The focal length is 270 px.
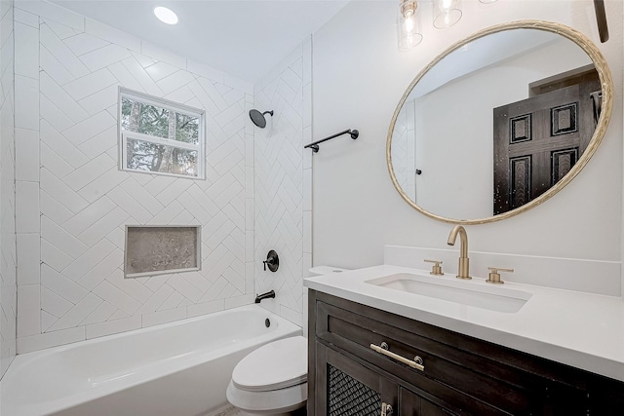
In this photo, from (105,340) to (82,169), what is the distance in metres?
1.20

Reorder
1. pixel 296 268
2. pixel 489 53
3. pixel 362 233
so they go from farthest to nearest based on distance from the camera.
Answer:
1. pixel 296 268
2. pixel 362 233
3. pixel 489 53

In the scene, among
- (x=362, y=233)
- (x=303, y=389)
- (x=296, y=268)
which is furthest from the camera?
(x=296, y=268)

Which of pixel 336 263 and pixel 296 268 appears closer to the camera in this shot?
pixel 336 263

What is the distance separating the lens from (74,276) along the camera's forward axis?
1.82m

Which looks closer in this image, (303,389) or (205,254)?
(303,389)

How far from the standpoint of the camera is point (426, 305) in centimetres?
74

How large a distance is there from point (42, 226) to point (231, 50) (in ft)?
5.98

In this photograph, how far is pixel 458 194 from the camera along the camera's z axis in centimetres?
118

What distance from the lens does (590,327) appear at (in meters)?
0.59

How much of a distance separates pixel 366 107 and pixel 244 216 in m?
1.59

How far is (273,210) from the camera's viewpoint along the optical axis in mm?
2438

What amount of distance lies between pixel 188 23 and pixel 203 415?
8.50ft

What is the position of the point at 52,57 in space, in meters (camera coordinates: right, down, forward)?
(-1.70, -0.98, 1.77)

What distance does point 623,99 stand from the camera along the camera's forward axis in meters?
0.82

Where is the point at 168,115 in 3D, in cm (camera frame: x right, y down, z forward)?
(-124, -80, 232)

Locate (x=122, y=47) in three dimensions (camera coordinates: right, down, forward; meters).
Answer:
(-1.42, -1.20, 2.02)

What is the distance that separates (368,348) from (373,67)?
145 centimetres

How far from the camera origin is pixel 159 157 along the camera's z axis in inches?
89.2

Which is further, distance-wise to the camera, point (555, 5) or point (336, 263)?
point (336, 263)

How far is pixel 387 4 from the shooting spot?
1.48 meters

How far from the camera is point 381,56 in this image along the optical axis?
59.5 inches

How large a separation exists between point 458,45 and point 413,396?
4.43 feet
